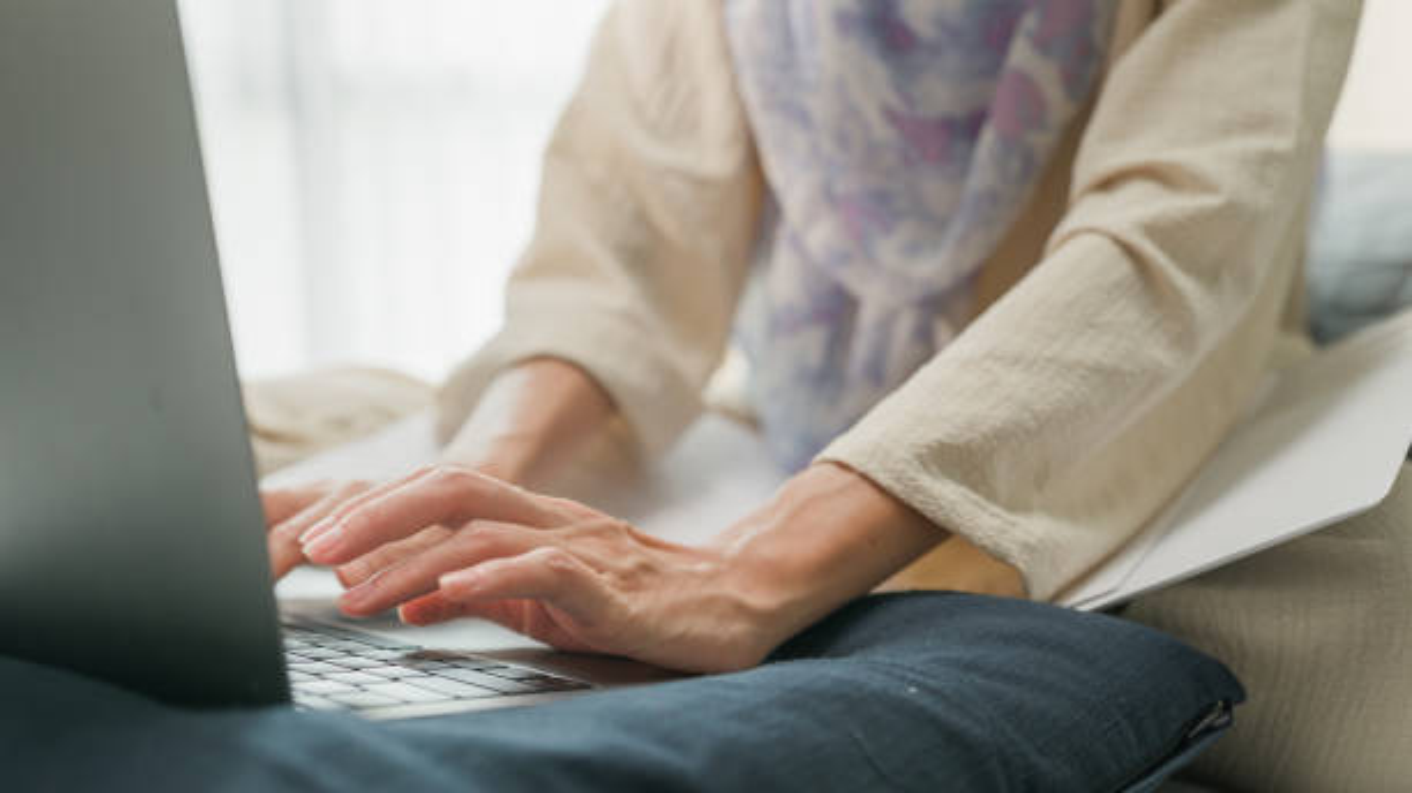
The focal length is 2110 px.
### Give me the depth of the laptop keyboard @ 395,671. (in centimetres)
Approximately 69.0 cm.

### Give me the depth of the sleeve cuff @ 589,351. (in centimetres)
Approximately 100.1 cm.

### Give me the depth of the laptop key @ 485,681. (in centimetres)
Approximately 68.9 cm.

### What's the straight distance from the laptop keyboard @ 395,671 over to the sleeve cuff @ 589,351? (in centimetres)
Estimated: 33.3 cm.

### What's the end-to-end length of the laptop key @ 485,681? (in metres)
close to 0.032 m

